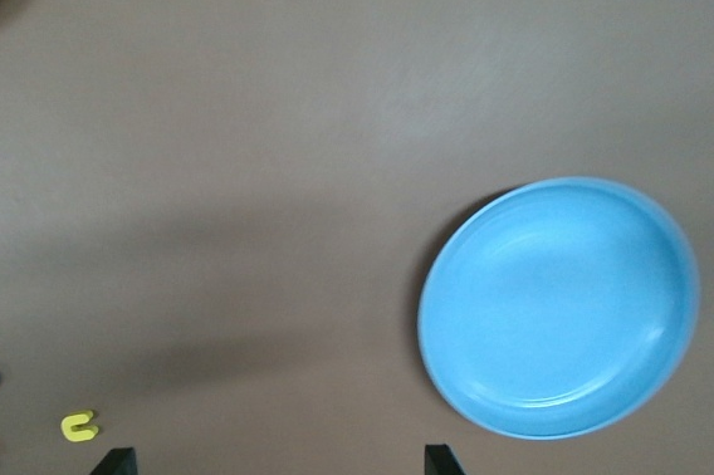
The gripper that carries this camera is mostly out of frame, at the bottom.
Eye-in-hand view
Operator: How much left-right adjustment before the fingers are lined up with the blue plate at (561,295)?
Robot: right 199 mm
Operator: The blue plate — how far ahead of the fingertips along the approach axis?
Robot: 203 mm
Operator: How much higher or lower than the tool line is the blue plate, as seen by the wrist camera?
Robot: up 21 mm
